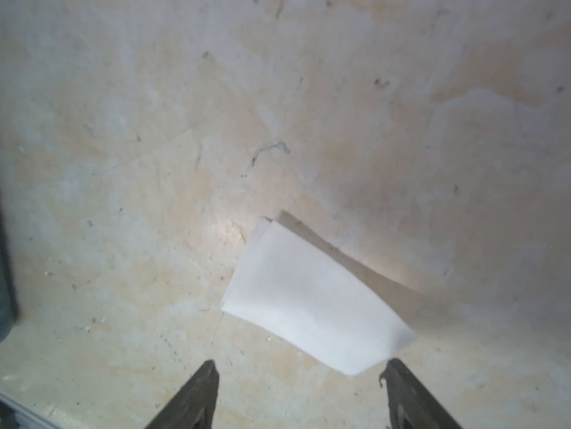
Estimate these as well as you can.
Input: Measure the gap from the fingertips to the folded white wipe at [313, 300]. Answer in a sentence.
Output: The gap from the gripper tips to the folded white wipe at [313, 300] is around 2.9 centimeters.
